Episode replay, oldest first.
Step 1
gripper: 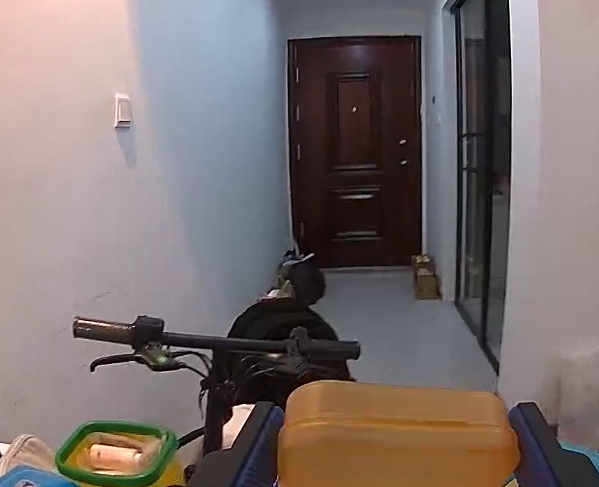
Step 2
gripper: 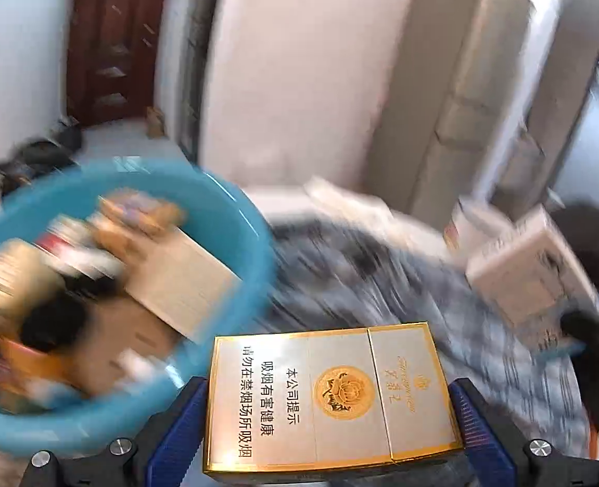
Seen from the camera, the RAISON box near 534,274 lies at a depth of 0.13 m.
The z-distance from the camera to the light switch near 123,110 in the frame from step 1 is 1.18 m.
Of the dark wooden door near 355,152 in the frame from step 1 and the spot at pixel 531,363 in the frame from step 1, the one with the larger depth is the dark wooden door near 355,152 in the frame from step 1.
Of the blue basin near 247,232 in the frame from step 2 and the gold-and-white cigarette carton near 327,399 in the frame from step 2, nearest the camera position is the gold-and-white cigarette carton.
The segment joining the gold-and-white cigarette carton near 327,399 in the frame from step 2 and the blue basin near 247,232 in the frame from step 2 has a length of 0.20 m.
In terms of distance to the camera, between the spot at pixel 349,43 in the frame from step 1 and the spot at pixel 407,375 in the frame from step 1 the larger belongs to the spot at pixel 349,43 in the frame from step 1.
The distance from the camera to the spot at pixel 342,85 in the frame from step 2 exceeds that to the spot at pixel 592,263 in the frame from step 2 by 1.14 m.
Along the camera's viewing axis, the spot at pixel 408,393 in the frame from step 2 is 0.10 m out.
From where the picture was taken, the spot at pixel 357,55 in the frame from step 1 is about 3.76 m away.
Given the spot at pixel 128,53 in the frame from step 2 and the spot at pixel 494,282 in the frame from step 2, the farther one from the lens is the spot at pixel 128,53 in the frame from step 2.
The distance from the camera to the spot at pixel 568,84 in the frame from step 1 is 1.21 m.
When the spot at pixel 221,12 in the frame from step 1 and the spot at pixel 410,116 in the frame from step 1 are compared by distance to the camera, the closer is the spot at pixel 221,12 in the frame from step 1.
